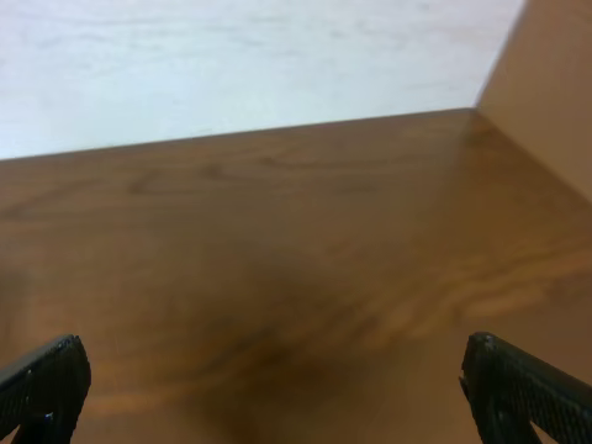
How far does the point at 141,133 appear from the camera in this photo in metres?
0.514

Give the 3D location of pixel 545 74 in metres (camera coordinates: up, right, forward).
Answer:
(0.207, 0.349, 0.583)

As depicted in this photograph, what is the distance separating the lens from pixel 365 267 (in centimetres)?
41.6

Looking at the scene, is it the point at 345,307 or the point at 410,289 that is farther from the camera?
the point at 410,289

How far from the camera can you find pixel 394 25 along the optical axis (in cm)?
54.4

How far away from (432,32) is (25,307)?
600 millimetres

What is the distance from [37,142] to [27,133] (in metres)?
0.015

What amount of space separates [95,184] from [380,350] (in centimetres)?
36.4

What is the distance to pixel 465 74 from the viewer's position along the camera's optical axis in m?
0.651

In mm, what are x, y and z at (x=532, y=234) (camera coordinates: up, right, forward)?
(-15, 272, 480)

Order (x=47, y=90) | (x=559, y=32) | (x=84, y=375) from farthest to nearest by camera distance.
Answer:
(x=559, y=32) > (x=47, y=90) > (x=84, y=375)

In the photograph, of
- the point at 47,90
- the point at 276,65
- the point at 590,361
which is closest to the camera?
the point at 590,361

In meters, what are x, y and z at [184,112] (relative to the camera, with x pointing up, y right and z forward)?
(0.144, -0.147, 0.516)

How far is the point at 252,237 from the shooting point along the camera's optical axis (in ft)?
1.403

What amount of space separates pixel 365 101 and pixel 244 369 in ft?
1.458

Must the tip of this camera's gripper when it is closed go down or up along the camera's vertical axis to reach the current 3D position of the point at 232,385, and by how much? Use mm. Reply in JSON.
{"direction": "down", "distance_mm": 94}

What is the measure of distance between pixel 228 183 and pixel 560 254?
0.385m

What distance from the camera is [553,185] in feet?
1.836

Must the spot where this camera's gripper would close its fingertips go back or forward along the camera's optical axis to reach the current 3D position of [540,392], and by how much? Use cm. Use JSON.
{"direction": "back", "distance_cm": 2.1}

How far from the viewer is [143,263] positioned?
1.263 feet

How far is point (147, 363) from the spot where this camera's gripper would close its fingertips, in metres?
0.260

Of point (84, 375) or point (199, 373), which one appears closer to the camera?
point (84, 375)

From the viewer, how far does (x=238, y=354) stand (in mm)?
331

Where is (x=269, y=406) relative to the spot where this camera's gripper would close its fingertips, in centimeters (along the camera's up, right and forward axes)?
(-10.6, -1.4, 20.9)

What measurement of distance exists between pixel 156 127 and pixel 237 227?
0.644 feet

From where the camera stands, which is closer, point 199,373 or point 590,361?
point 199,373

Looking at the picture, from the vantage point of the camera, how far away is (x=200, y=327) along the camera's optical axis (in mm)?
344
